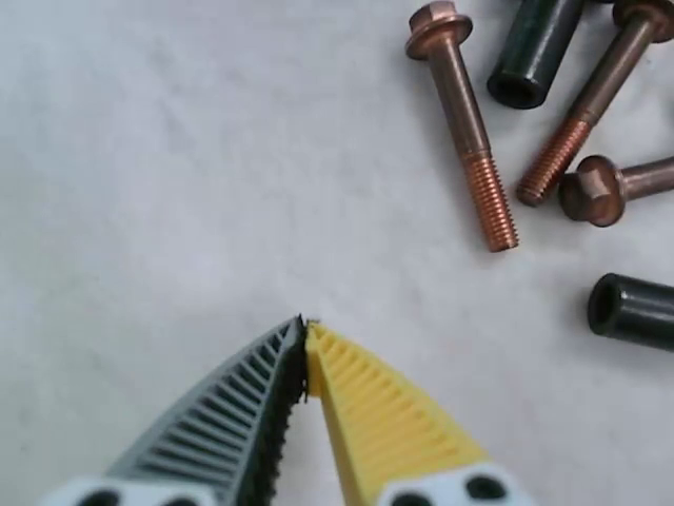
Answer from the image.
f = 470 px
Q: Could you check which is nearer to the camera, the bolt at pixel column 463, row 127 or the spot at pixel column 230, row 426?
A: spot at pixel column 230, row 426
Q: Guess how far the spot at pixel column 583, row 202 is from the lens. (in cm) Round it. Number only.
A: 13
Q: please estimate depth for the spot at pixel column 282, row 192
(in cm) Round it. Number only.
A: 15
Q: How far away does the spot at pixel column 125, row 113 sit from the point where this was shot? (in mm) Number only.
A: 160
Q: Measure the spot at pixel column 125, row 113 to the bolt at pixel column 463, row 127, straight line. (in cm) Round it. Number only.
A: 11
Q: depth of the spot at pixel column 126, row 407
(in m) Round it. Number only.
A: 0.14
